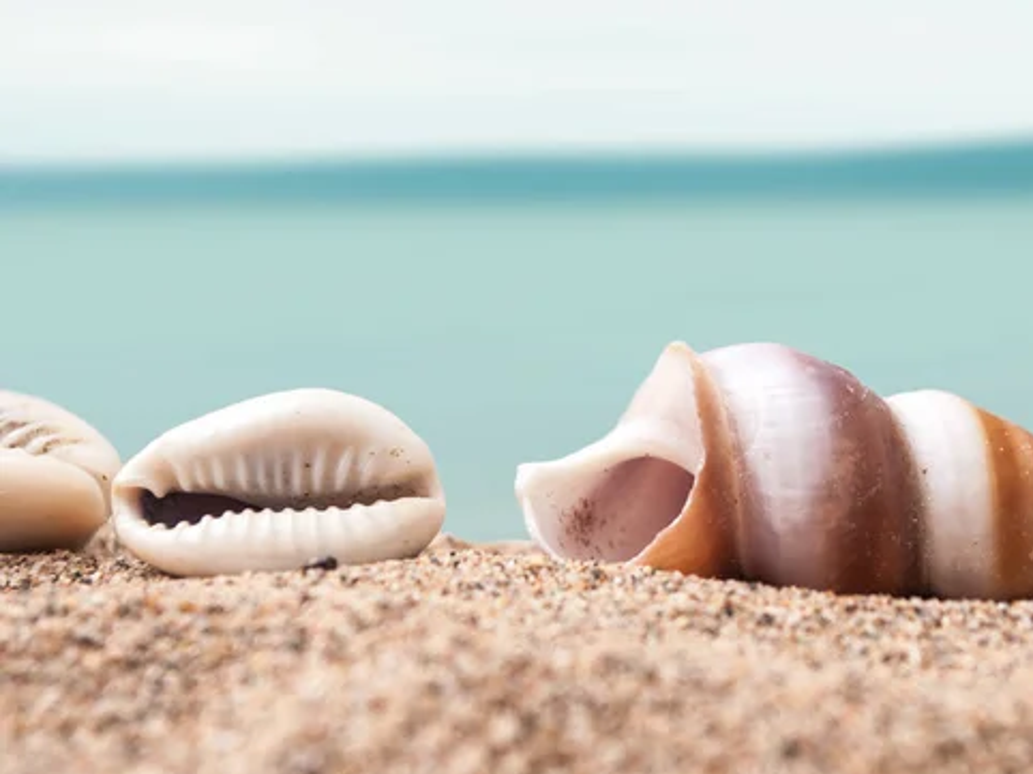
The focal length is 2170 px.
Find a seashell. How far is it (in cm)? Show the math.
Position in the image: (279, 487)
Edge pixels: (112, 504), (433, 474)
Span in the image = sqrt((433 - 112)^2 + (504 - 474)^2) = 322 px
Physical span ≈ 1.9 cm
Distance = focal length * physical span / span in the image = 2170 * 1.9 / 322 = 12.8 cm
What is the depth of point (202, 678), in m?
0.097
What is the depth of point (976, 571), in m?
0.121
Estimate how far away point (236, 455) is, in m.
0.128
